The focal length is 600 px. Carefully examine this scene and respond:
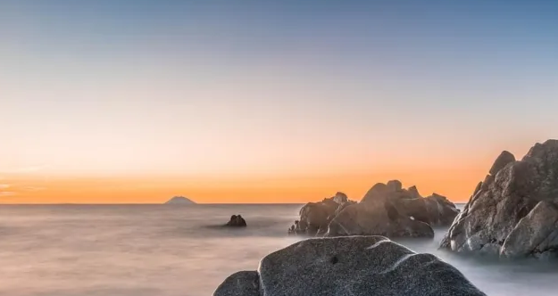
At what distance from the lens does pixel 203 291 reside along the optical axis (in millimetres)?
21459

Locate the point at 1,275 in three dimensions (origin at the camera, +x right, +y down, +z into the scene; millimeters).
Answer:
(-12095, 5584, 26627)

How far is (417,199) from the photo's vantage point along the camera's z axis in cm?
4629

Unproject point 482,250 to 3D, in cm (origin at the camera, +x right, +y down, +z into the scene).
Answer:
(840, 422, 2460)

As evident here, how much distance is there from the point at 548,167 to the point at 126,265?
2036 cm

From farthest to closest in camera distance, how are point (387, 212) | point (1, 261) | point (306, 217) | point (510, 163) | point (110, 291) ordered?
point (306, 217) → point (387, 212) → point (1, 261) → point (510, 163) → point (110, 291)

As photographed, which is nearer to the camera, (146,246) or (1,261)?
(1,261)

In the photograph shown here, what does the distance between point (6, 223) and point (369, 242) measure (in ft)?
255

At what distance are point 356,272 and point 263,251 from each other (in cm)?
2788

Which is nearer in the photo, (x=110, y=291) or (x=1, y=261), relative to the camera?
(x=110, y=291)

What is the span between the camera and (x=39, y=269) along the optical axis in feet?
94.2

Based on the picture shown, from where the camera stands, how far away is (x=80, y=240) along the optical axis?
47.6 metres

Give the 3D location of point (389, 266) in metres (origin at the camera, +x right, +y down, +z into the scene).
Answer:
(1.83, 1.96, 9.92)

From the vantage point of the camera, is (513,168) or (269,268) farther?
(513,168)

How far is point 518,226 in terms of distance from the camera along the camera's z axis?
23.0 metres

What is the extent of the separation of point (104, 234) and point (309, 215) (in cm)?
2003

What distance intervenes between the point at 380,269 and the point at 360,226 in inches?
1167

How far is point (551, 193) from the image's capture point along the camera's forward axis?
950 inches

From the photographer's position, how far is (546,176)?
25189mm

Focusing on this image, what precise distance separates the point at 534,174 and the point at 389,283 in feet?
60.0

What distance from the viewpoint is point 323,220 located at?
4771cm

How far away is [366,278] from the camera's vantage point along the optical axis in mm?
9750

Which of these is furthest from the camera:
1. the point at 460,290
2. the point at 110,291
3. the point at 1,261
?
the point at 1,261
